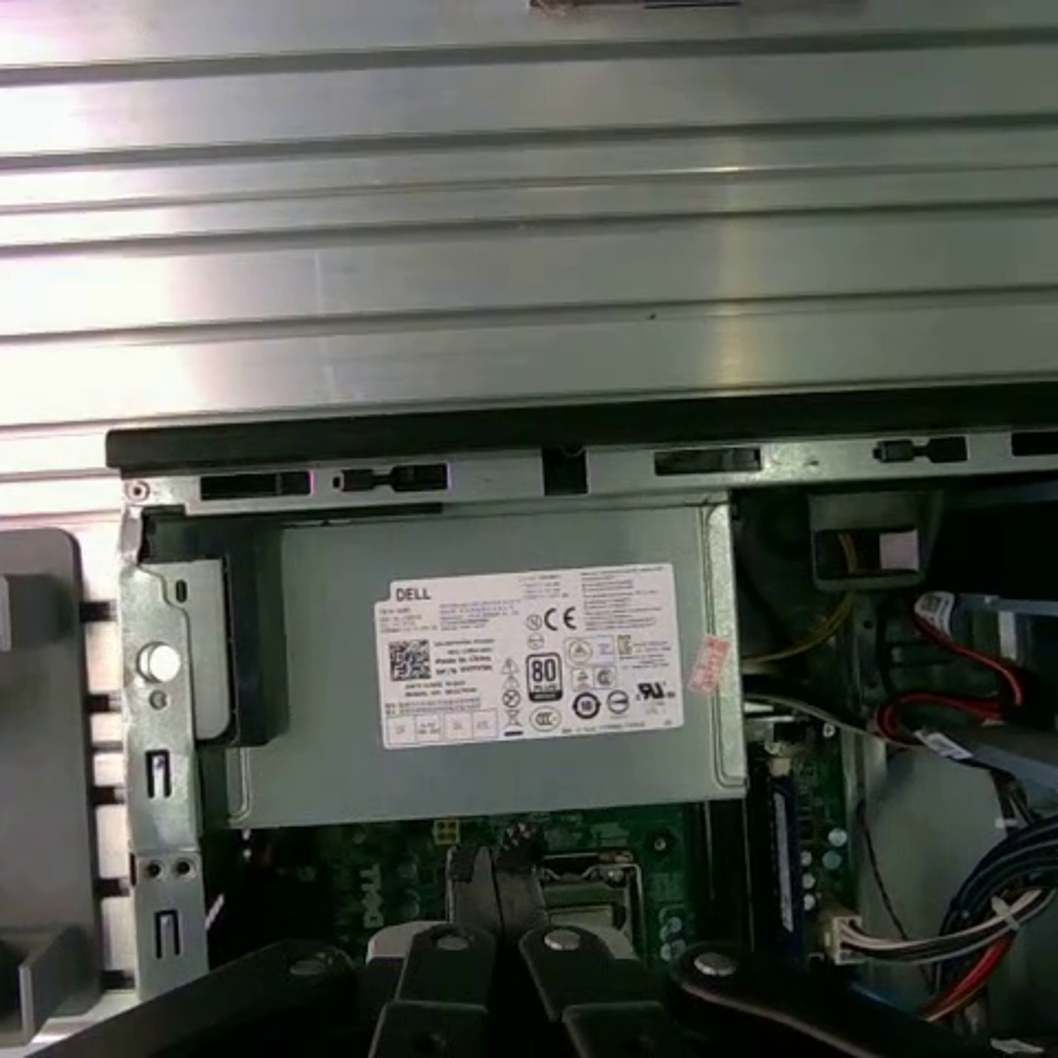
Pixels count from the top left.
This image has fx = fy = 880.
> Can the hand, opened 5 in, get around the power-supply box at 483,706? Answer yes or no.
yes
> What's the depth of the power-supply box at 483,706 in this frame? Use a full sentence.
From the viewpoint of this photo, the power-supply box at 483,706 is 22.2 cm away.
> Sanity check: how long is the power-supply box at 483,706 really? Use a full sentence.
End to end, the power-supply box at 483,706 spans about 11.2 cm.
